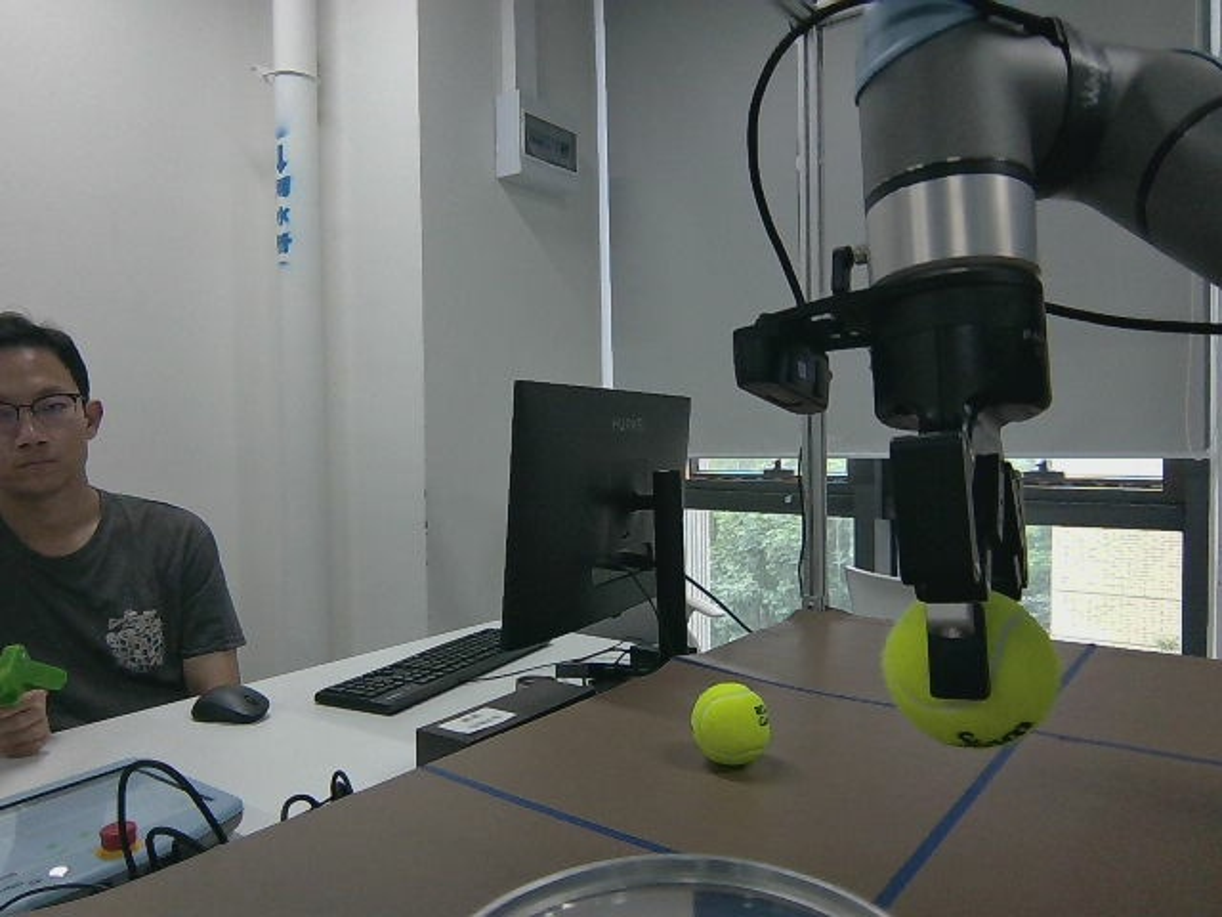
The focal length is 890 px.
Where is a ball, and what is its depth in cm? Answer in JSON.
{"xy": [732, 730], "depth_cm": 73.3}
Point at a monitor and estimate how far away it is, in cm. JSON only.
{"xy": [596, 453], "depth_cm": 118.1}
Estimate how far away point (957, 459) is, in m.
0.333
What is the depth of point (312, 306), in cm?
251.1
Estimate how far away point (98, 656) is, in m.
1.268
